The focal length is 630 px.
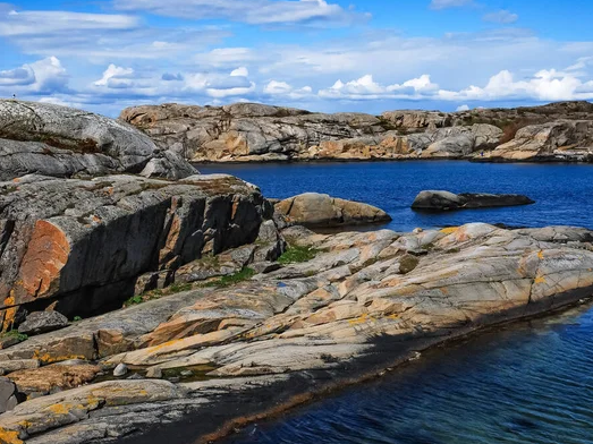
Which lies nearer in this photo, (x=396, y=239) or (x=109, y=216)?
(x=109, y=216)

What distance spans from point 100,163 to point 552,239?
34.0 m

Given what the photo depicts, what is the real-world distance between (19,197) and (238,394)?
51.4 feet

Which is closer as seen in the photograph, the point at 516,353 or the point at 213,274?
the point at 516,353

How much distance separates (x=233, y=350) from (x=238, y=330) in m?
2.58

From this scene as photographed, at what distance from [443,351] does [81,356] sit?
16294 millimetres

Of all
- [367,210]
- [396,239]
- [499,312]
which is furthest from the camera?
[367,210]

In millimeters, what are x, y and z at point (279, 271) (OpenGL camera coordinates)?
(-1021, -2965, -37997)

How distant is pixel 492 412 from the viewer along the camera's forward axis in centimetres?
2282

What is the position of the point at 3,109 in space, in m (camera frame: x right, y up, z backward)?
(-17.82, 6.87, -38.63)

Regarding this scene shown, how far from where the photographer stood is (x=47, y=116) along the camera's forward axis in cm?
3981

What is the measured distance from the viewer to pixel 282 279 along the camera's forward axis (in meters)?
36.2

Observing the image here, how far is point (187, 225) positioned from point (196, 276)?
3015 mm

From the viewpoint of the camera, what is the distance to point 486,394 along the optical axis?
24.3m

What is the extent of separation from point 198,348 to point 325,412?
7378 millimetres

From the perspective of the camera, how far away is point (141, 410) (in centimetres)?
2155

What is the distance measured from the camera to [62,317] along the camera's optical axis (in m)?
30.5

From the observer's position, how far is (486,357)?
93.0 ft

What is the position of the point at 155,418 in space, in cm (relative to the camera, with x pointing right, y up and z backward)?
(-474, -663, -2132)

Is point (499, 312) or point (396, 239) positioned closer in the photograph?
point (499, 312)

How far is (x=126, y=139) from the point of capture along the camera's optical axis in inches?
1636

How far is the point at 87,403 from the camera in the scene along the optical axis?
21.4 meters

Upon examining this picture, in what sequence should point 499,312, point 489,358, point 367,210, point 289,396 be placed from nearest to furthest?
point 289,396, point 489,358, point 499,312, point 367,210
